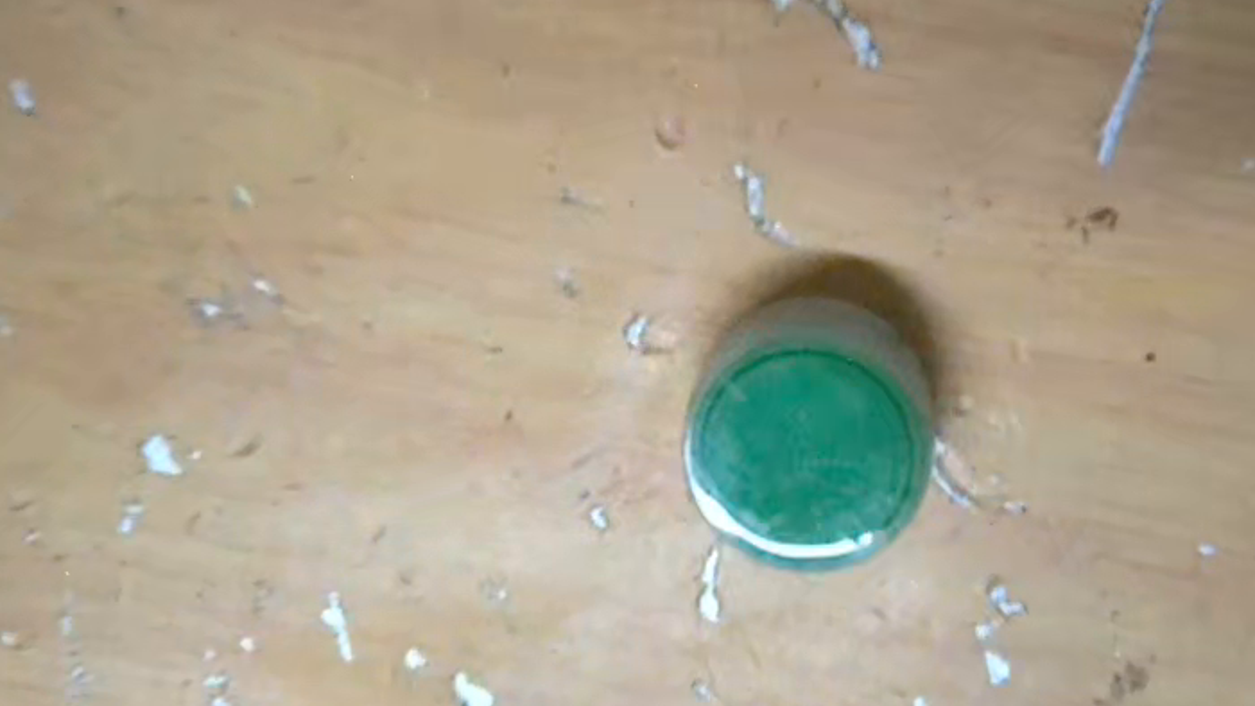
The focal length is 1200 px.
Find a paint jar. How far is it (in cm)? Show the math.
Pixel: (811, 416)
Edge pixels: (687, 432), (933, 432)
Span in pixels = 933 - 687 = 246 px
Physical span ≈ 3.1 cm
Depth = focal length * physical span / span in pixels = 1200 * 3.1 / 246 = 15.1 cm
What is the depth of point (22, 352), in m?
0.184
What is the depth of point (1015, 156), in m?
0.147
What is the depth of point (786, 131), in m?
0.151
